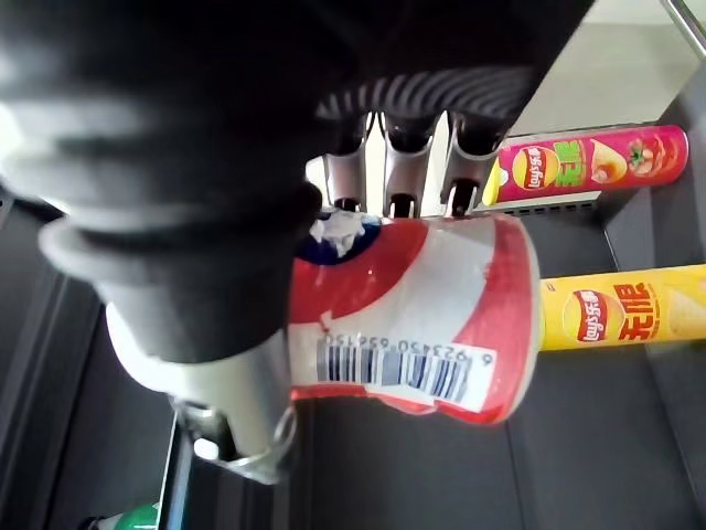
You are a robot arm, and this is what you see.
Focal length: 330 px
- point-to-point distance pixel (521,310)–the gum tub at (420,321): 2.7 centimetres
- distance camera to pixel (395,341): 9.4 centimetres
- pixel (238,343) distance from viewpoint: 6.6 centimetres
- distance camera to the gum tub at (420,321): 9.3 centimetres
- distance from camera to pixel (427,93): 6.7 centimetres
